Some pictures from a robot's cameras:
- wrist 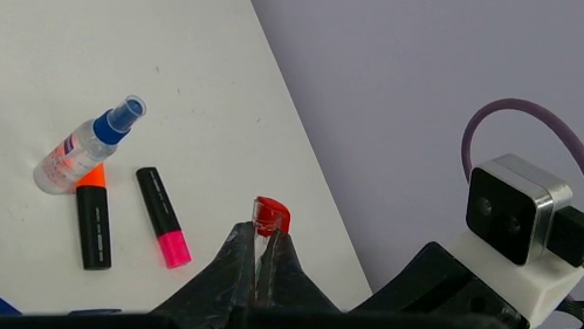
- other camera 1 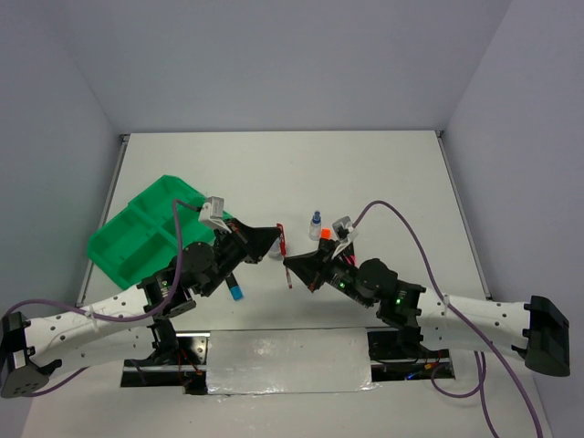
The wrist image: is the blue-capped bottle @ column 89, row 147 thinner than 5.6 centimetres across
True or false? true
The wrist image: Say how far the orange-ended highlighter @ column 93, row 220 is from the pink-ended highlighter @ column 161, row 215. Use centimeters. 7.5
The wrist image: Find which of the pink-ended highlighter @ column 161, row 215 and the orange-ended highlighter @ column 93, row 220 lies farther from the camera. pink-ended highlighter
